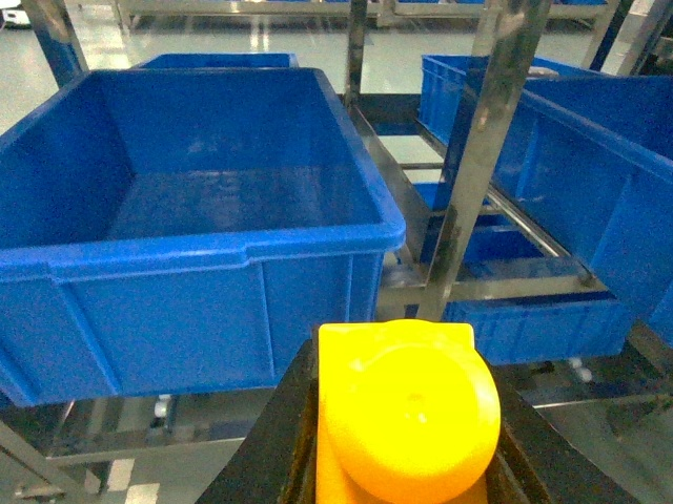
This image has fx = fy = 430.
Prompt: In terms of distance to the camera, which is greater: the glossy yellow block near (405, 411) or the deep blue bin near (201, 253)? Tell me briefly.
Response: Farther: the deep blue bin

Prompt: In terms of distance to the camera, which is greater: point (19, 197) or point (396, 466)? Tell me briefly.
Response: Farther: point (19, 197)

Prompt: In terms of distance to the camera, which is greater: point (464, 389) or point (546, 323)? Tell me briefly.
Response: Farther: point (546, 323)

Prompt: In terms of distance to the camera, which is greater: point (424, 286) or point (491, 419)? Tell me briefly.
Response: Farther: point (424, 286)

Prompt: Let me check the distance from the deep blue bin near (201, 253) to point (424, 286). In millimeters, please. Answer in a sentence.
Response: That's roughly 329 mm.

